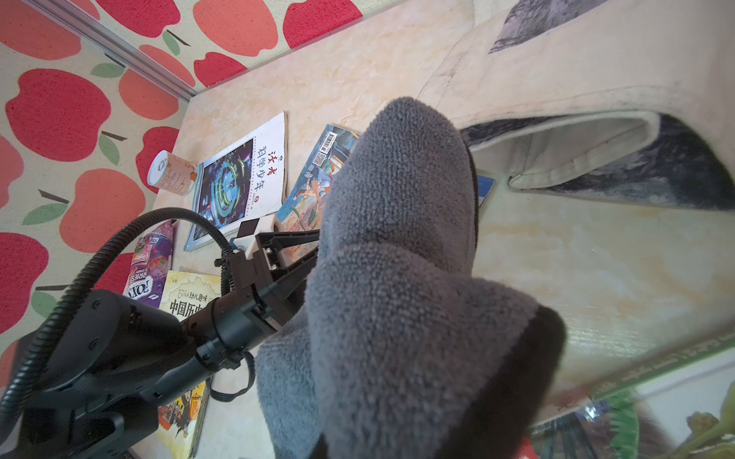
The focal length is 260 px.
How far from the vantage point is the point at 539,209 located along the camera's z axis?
0.236m

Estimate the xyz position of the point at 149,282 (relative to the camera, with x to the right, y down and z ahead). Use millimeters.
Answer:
(-431, 106, 510)

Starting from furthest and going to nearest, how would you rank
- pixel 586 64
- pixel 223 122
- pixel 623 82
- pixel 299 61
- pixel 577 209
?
1. pixel 223 122
2. pixel 299 61
3. pixel 577 209
4. pixel 586 64
5. pixel 623 82

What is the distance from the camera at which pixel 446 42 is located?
0.340 metres

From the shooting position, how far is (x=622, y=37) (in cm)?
16.4

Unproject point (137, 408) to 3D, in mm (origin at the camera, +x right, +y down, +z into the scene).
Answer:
(-178, 133, 200)

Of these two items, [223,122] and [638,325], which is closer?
[638,325]

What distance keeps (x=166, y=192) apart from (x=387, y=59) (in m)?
0.607

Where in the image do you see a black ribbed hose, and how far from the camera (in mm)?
(119, 246), 175 mm

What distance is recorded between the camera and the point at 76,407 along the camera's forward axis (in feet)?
0.571

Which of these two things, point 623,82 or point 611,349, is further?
point 611,349

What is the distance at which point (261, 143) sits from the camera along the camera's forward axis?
1.562 ft

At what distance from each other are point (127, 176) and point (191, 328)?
67.3 cm

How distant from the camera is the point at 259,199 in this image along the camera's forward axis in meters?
0.436

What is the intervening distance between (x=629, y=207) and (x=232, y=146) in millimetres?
600

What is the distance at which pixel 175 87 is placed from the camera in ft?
2.346

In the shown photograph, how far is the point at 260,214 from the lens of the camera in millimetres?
420

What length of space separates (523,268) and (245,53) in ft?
2.243
